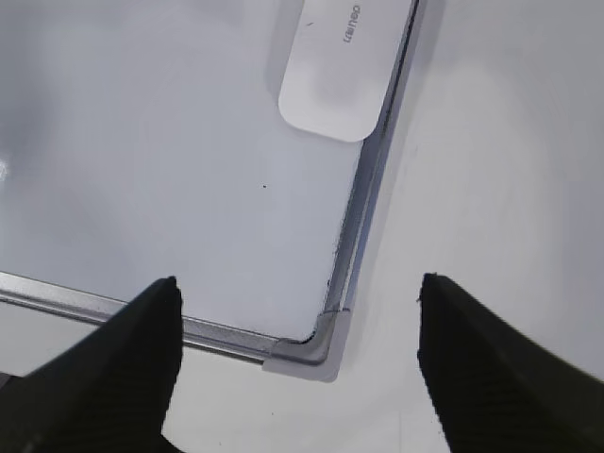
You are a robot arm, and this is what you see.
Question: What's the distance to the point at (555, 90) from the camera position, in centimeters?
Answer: I'd estimate 31.8 cm.

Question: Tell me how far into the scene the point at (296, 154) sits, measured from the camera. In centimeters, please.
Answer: About 30.9 cm from the camera.

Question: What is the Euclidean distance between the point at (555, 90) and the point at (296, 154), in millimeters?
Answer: About 182 mm.

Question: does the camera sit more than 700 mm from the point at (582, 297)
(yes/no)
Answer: no

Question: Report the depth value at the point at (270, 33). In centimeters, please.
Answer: Approximately 31.1 cm.

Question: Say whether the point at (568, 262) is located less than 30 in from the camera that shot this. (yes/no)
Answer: yes

